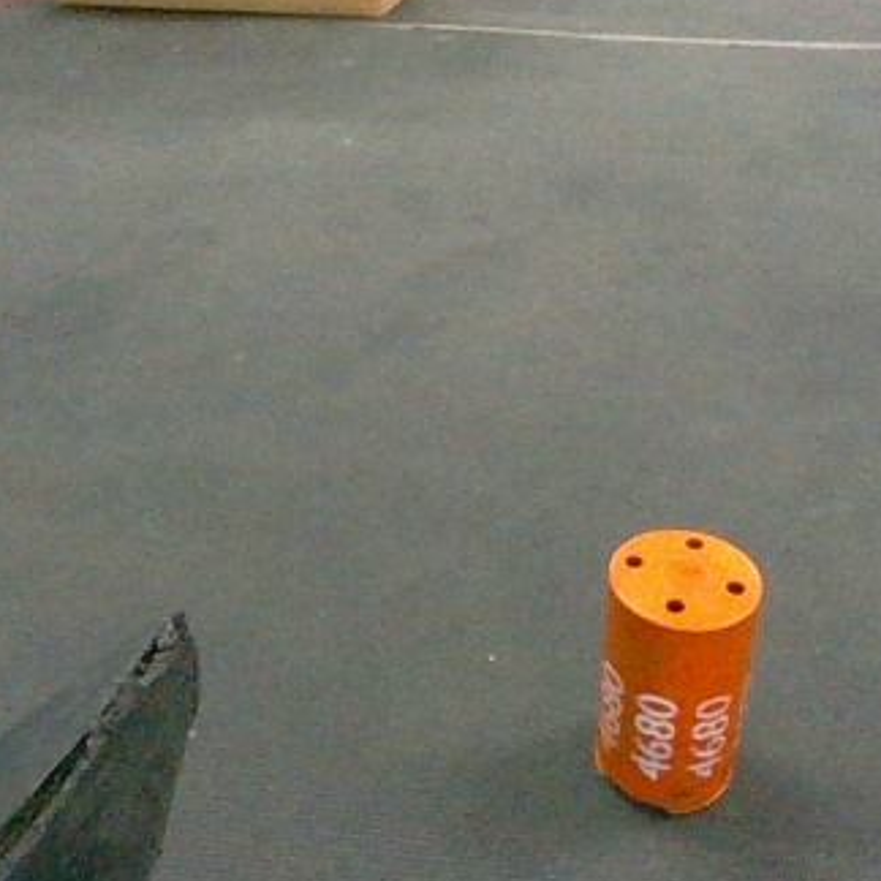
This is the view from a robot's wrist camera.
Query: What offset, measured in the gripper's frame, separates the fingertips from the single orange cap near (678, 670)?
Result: I'd say 0.037 meters to the right, 0.151 meters down and 0.152 meters forward.
